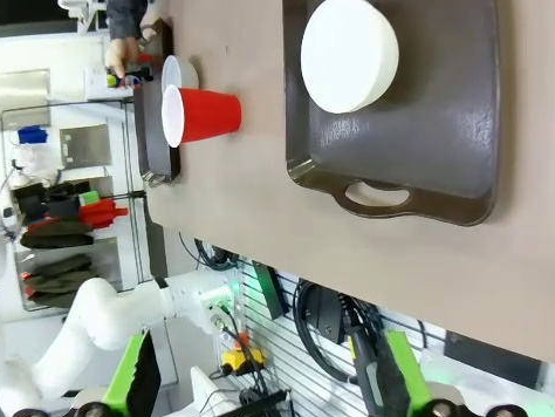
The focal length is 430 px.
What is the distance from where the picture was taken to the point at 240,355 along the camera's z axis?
1019mm

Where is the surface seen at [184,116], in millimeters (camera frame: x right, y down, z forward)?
(-135, -135, 603)

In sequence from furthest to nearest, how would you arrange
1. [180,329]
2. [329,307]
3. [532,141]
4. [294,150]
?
[180,329] > [329,307] > [294,150] > [532,141]

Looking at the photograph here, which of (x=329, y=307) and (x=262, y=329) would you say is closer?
(x=329, y=307)

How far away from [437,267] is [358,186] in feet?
0.411

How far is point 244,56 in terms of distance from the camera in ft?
2.105

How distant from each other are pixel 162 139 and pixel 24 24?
4.091 m

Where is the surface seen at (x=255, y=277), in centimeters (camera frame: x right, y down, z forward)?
(-5.2, 16.5, 101.4)

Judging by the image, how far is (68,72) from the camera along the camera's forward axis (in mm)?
3990

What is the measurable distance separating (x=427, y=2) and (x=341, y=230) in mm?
274

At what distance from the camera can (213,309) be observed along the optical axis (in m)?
1.087

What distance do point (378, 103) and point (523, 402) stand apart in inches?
15.60

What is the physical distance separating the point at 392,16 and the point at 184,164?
64.1 centimetres

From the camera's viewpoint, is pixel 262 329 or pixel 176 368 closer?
pixel 262 329

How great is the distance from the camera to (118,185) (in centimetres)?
436.5

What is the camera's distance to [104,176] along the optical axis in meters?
4.286

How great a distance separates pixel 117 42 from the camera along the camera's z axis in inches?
35.78

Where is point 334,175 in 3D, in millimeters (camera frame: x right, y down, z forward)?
(66, -39, 490)

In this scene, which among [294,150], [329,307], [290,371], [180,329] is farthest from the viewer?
[180,329]

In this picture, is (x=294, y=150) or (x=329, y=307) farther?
(x=329, y=307)

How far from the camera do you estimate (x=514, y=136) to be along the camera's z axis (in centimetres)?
30.0

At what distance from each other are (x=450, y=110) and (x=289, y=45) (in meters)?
0.230

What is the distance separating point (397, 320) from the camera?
0.642 metres
